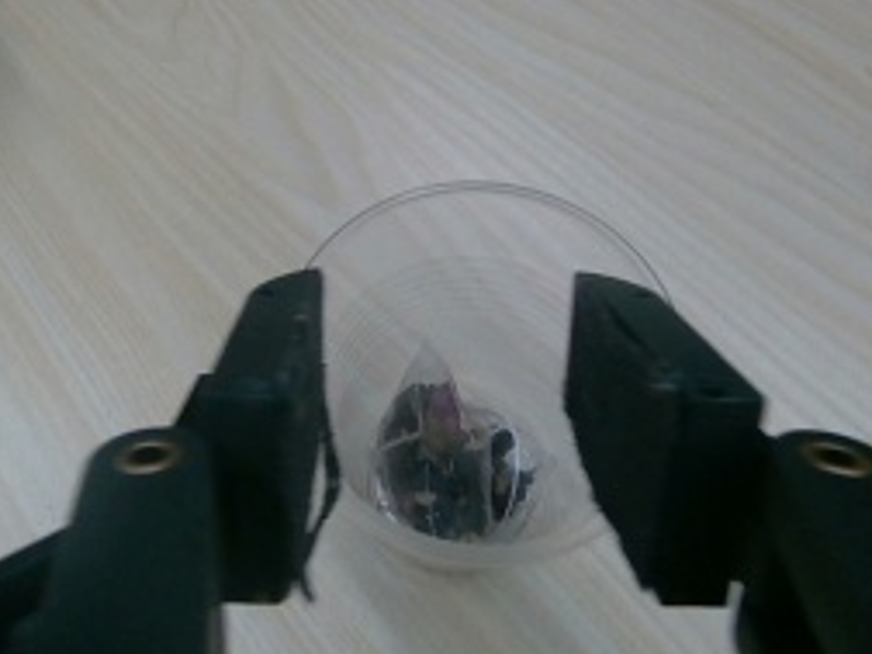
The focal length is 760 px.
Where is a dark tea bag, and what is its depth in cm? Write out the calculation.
Location: (448, 468)
Opposite edges: (382, 419), (531, 494)
Span in the image = √((531 − 382)² + (494 − 419)²) = 167 px
Real span ≈ 4.6 cm
Depth = focal length × real span ÷ span in the image = 760 × 4.6 ÷ 167 = 20.9 cm
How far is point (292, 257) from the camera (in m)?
0.25
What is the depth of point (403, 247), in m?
0.25
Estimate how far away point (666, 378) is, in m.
0.08
